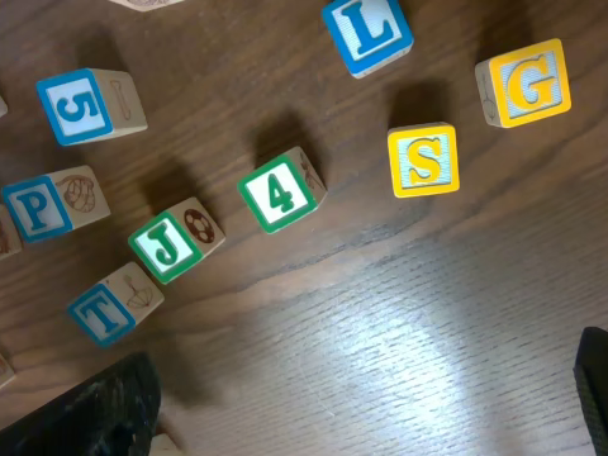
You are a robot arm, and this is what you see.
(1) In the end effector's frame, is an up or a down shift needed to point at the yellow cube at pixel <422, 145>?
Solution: up
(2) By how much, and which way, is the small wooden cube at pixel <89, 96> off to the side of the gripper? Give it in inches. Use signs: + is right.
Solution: -4.9
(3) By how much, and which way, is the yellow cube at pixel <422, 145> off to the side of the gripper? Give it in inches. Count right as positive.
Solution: 1.2
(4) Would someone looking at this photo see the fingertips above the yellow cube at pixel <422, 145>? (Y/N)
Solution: N
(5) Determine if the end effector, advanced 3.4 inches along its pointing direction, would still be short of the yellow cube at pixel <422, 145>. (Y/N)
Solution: Y
